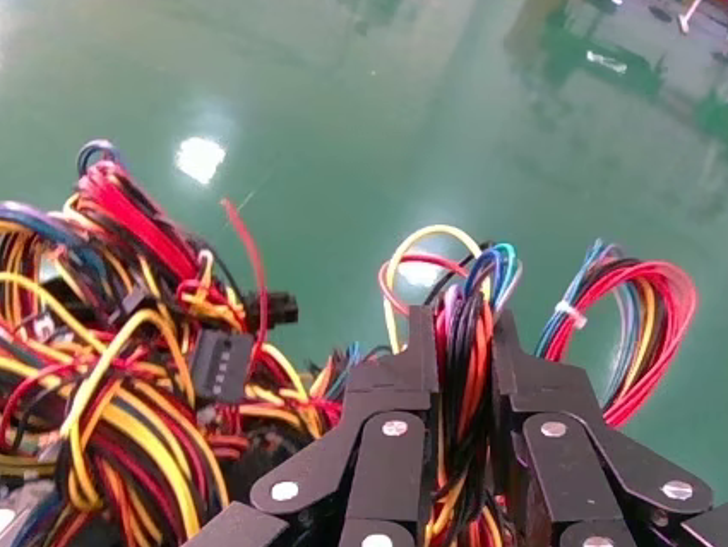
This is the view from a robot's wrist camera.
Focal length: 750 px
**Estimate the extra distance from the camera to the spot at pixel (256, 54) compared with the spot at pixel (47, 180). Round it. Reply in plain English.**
Around 84 cm deeper.

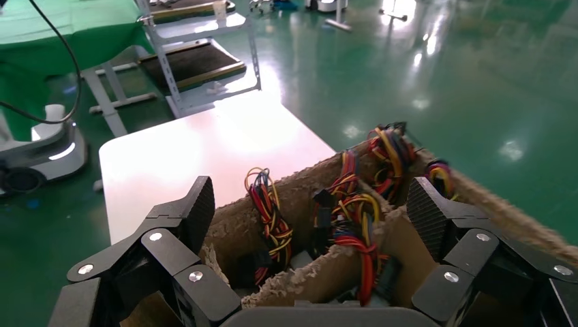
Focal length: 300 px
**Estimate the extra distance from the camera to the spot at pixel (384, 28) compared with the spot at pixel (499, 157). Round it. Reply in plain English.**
Around 162 cm deeper.

